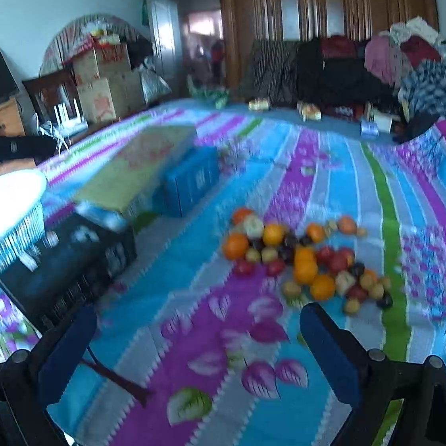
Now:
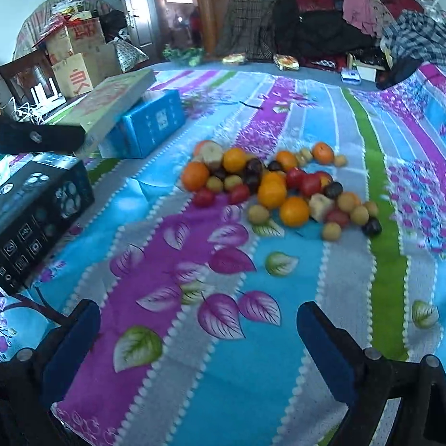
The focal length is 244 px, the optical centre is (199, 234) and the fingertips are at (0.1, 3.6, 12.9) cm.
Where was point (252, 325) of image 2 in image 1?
[286, 387]
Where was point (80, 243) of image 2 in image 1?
[128, 304]
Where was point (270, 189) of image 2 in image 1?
[304, 268]
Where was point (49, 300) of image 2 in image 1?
[100, 358]
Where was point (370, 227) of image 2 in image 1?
[383, 302]
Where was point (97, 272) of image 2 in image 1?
[147, 335]
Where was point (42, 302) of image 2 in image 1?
[92, 359]
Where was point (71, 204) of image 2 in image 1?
[117, 262]
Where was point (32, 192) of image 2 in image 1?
[83, 252]
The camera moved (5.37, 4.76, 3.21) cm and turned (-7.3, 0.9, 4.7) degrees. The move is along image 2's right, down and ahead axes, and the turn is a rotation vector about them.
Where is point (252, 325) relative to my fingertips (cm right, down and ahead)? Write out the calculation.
Same point in image 1: (286, 387)
Lens distortion: too large to triangulate
Depth by eye: about 19.6 cm
Right of the camera: about 4.5 cm
Down from the camera: about 7.9 cm
From the fingertips = (right, down, depth) - fingertips = (4.5, 7.9, 19.6) - (0.1, 3.6, 12.9) = (4.4, 4.3, 6.7) cm
If I closed now, would that point be between the fingertips? no
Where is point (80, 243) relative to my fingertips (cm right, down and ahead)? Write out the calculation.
Same point in image 1: (128, 304)
Lens distortion: too large to triangulate
Depth by eye: about 27.1 cm
Right of the camera: about -14.4 cm
Down from the camera: about 1.1 cm
From the fingertips = (right, down, depth) - fingertips = (-14.4, 1.1, 27.1) - (0.1, 3.6, 12.9) = (-14.5, -2.5, 14.2) cm
If I closed now, would that point be between the fingertips? no
